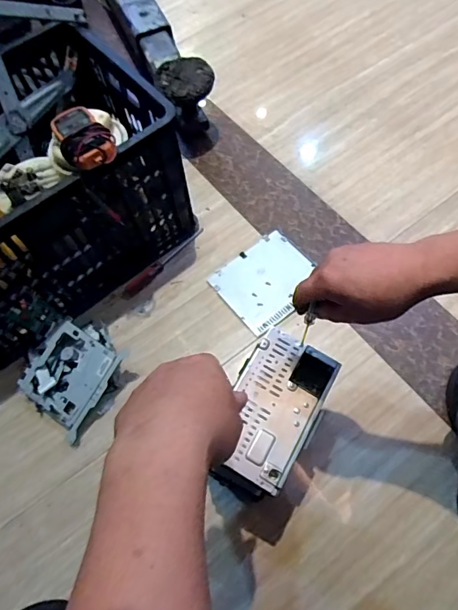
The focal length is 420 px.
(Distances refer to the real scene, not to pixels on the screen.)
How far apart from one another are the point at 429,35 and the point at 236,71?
503mm

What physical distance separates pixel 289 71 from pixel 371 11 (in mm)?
317

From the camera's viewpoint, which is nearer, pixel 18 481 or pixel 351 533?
pixel 351 533

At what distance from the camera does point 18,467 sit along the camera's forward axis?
0.713 meters

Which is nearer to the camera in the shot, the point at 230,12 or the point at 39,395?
the point at 39,395

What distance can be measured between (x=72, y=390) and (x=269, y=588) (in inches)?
16.86

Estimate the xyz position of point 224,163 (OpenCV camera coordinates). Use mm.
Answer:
(-10, -315, 944)

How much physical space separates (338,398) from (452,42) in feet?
3.209

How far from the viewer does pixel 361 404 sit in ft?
2.276

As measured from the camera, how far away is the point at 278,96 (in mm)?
1016

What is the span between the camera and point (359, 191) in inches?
34.71

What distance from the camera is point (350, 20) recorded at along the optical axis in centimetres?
112.4

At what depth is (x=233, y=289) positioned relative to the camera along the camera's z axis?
31.74 inches

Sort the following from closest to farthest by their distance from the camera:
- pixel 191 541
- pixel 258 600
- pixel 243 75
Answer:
pixel 191 541 < pixel 258 600 < pixel 243 75

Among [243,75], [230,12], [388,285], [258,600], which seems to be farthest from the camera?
[230,12]

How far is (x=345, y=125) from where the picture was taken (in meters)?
0.962

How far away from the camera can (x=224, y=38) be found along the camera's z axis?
1.146 m

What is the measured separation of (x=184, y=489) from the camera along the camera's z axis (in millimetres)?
203

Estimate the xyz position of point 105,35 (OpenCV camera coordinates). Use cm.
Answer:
(-34.9, -76.4, 119.9)

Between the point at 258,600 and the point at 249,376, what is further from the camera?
the point at 258,600

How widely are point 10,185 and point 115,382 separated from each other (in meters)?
0.357

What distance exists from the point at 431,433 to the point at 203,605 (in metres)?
0.591

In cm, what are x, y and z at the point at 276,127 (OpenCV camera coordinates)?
(11.1, -41.1, 98.4)
